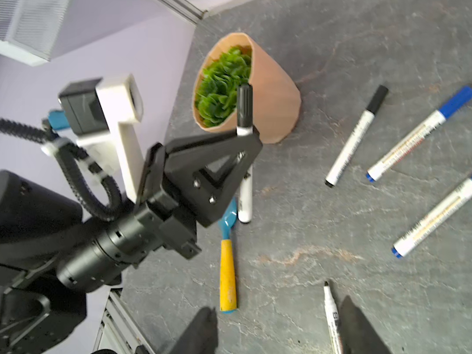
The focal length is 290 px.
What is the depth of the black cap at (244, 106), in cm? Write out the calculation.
Physical size ≈ 3.4 cm
Edge pixels: (244, 84), (244, 127)
Size in pixels = 127 - 84 = 43 px
Depth = focal length · physical size / size in pixels = 290 · 3.4 / 43 = 22.9 cm
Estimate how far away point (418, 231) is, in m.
0.297
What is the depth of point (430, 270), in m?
0.294
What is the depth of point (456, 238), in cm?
28.6
